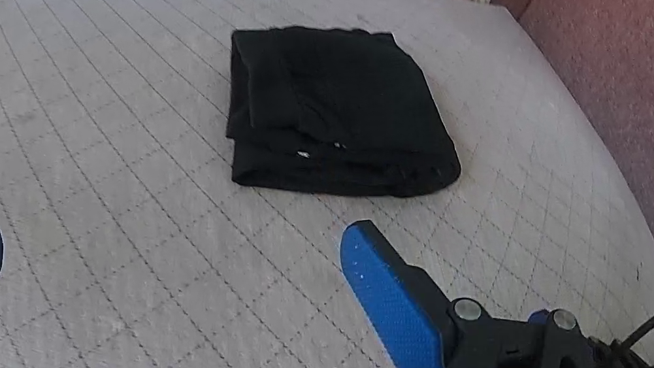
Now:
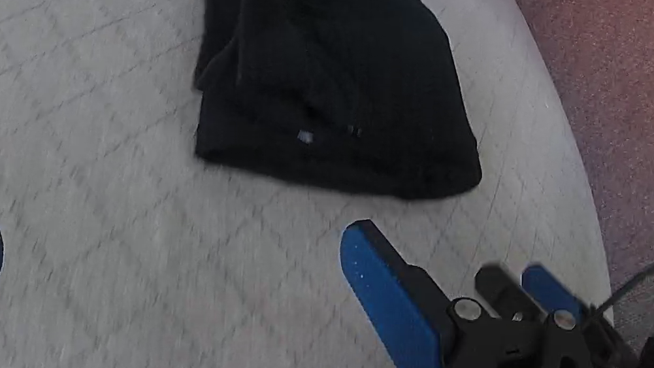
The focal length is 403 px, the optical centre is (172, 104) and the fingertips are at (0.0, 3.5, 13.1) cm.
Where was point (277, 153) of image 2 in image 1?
[288, 170]
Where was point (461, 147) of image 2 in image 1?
[440, 150]
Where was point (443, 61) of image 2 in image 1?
[416, 89]
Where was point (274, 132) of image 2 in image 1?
[284, 155]
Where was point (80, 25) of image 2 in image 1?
[148, 109]
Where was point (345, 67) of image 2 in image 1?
[328, 106]
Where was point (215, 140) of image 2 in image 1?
[243, 166]
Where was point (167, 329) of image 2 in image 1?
[219, 285]
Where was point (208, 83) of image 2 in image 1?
[234, 132]
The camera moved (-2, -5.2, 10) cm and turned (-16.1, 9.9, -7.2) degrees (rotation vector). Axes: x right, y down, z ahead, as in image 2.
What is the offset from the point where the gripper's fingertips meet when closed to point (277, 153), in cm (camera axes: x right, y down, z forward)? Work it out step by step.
In image 1: (288, 170)
Lens distortion: small
Corrected for the turn = (288, 170) rotated by (16.1, -9.9, 7.2) degrees = (213, 65)
Parallax in y = 65 − 153 = -88 px
Pixels from centre = 65 − 104 = -39 px
Depth = (focal length × move down − pixels from centre × move ahead) ÷ parallax = (403 × (-5.2) − (-39) × 10) ÷ (-88) = (-2095.6 − (-390)) ÷ (-88) = -1705.6 ÷ (-88) = 19.4 cm
Right of the camera ≈ 5.3 cm
Down from the camera ≈ 2.4 cm
Offset = (right, down, depth) − fingertips = (5.3, 2.4, 19.4) − (0.0, 3.5, 13.1) = (5.3, -1.1, 6.3) cm
Would closing now pinch that exact spot? no
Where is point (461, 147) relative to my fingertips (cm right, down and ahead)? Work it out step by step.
In image 1: (440, 150)
Lens distortion: too large to triangulate
Estimated depth ≈ 19.2 cm
Right of the camera ≈ 17.1 cm
Down from the camera ≈ 2.5 cm
Offset = (right, down, depth) − fingertips = (17.1, 2.5, 19.2) − (0.0, 3.5, 13.1) = (17.1, -1.0, 6.1) cm
Would closing now pinch that exact spot? no
